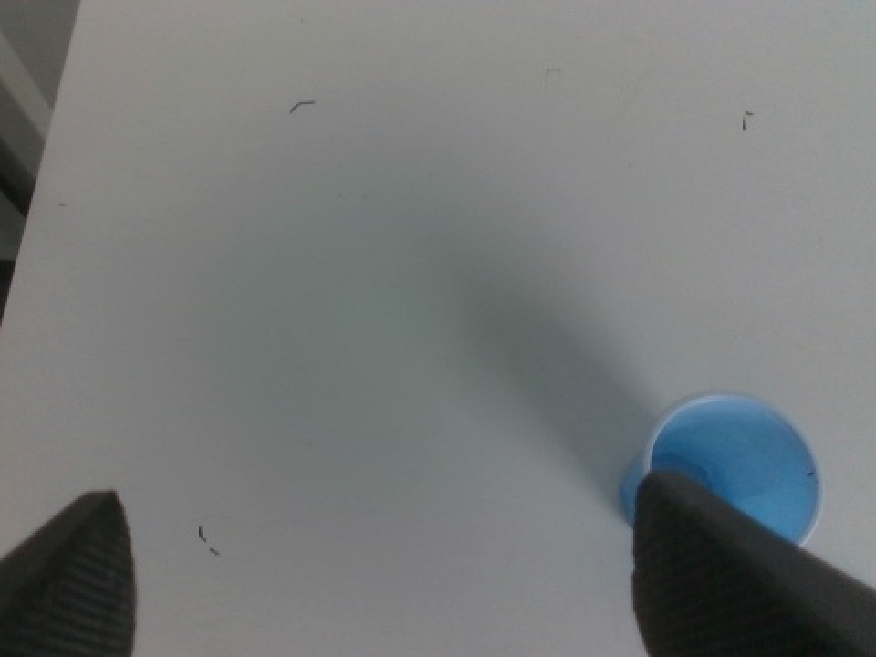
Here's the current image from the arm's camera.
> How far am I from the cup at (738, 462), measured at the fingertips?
290 millimetres.
